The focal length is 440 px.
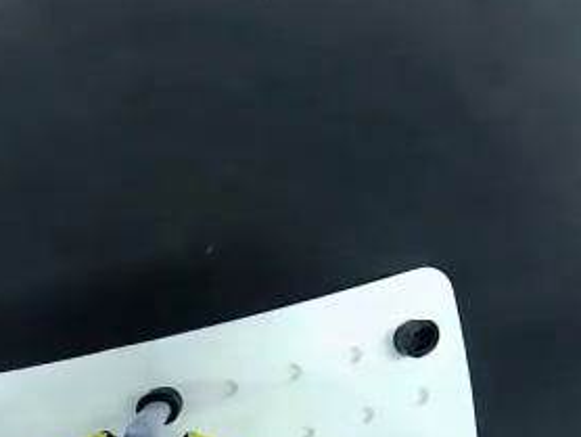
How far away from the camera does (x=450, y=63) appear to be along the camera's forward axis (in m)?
0.17

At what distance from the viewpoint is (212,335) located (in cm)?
12.9

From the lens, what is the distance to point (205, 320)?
0.435ft

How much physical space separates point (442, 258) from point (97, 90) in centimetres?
13.7

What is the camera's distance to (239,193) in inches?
5.69

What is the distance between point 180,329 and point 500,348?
113mm

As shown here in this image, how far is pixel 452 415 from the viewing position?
133mm

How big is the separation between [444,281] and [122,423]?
114 millimetres

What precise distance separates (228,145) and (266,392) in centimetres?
8.1

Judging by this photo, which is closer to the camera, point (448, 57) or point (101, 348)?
point (101, 348)

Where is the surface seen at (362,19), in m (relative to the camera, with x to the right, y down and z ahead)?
(0.034, -0.082, 0.171)

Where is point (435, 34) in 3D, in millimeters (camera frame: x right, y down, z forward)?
(67, -79, 175)

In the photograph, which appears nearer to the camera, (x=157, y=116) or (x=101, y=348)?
(x=101, y=348)

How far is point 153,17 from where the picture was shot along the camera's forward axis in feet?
0.53

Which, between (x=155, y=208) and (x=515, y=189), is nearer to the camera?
(x=155, y=208)

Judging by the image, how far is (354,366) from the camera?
0.13 m

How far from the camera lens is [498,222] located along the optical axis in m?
0.15
